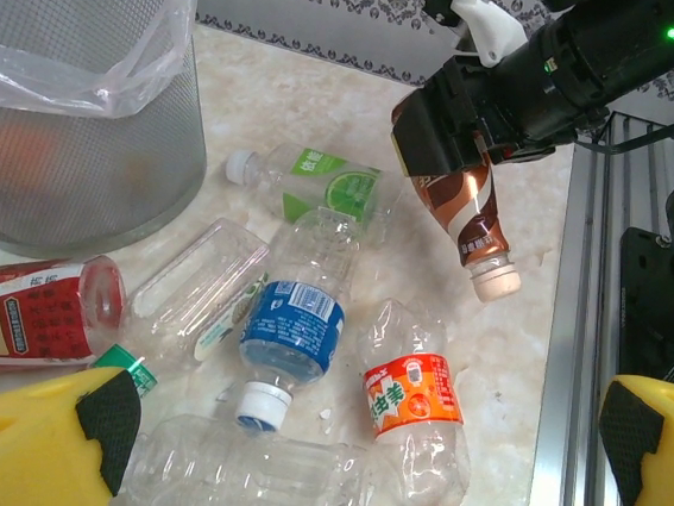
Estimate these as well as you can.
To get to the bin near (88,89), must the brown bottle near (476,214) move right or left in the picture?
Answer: left
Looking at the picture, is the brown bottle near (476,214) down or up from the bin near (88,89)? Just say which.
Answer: down
